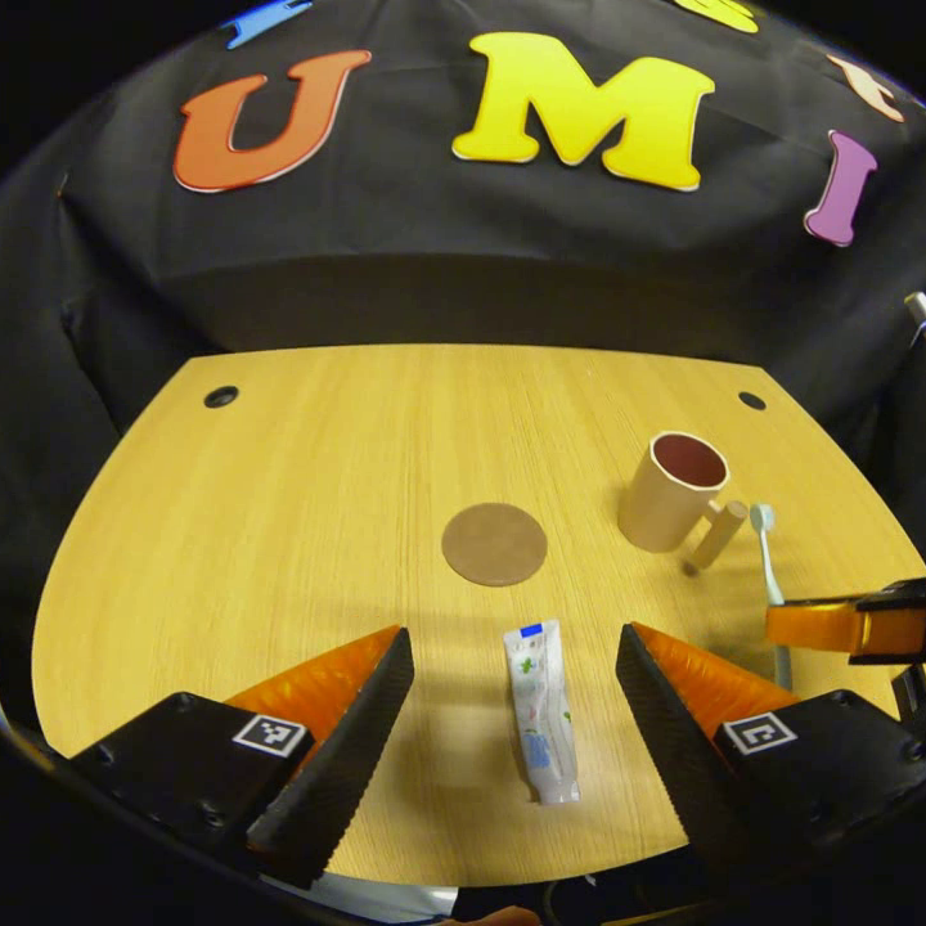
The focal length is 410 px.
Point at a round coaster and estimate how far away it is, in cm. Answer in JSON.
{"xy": [491, 535], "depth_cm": 35.1}
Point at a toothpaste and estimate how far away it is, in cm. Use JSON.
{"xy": [549, 780], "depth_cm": 18.6}
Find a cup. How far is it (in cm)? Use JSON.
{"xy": [657, 522], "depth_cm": 32.7}
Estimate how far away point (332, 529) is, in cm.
33.4
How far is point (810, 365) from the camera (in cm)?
62.4
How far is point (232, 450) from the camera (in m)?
0.390
